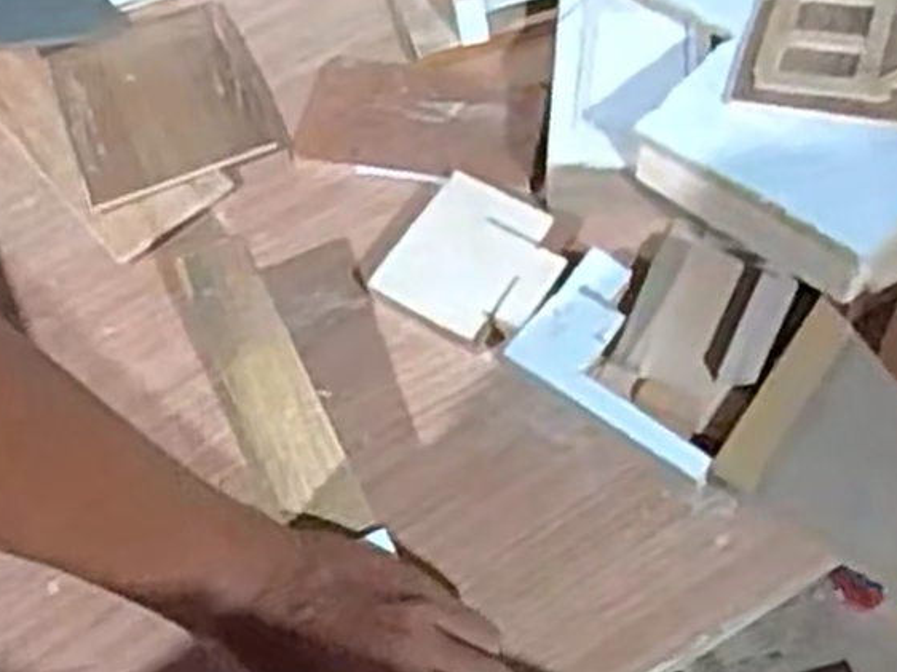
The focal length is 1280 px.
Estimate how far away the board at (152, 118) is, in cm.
71.1
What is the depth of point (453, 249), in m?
0.633
